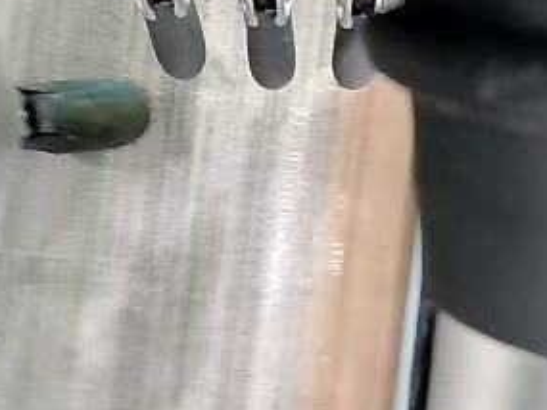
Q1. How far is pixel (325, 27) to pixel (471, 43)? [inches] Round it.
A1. 22 in

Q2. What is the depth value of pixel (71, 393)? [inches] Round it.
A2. 22 in

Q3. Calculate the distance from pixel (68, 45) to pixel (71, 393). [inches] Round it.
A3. 13 in

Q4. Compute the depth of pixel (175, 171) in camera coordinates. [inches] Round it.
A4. 22 in

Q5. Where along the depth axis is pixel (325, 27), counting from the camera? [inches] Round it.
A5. 23 in

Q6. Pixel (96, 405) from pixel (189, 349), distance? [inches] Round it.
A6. 4 in

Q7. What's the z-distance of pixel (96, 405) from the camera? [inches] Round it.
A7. 22 in

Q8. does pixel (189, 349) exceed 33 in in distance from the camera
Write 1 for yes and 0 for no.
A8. 0

